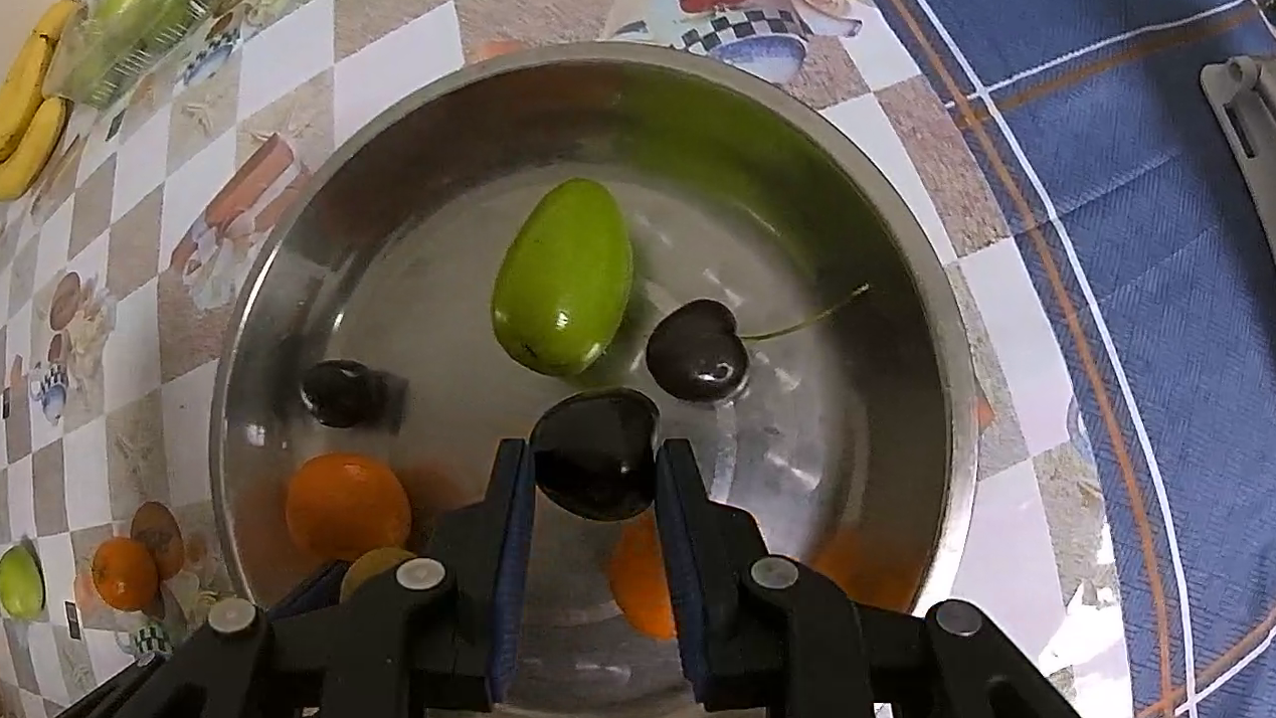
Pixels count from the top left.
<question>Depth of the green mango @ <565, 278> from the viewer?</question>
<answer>~16.0 cm</answer>
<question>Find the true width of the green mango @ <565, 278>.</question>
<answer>~3.6 cm</answer>
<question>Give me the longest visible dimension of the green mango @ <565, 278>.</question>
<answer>~5.3 cm</answer>
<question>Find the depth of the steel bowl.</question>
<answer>~15.5 cm</answer>
